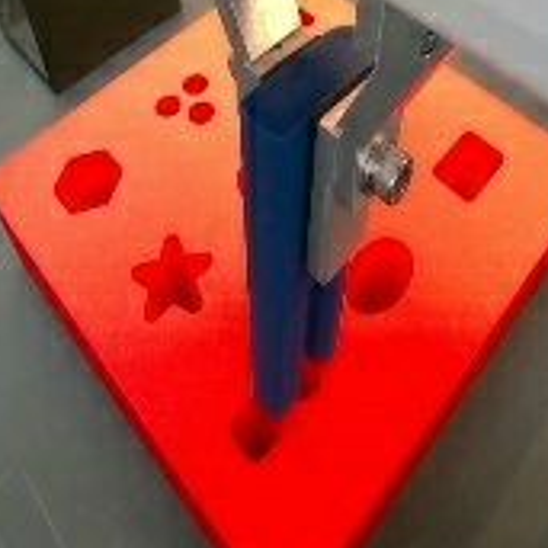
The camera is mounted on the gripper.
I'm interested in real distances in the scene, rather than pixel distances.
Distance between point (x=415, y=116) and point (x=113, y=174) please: around 16.5 cm
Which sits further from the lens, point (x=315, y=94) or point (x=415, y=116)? point (x=415, y=116)
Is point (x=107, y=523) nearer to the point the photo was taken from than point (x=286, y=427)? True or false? false
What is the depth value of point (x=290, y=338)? around 15.4 cm
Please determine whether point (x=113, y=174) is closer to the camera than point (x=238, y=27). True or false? false
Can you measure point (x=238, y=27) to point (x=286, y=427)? around 11.6 cm
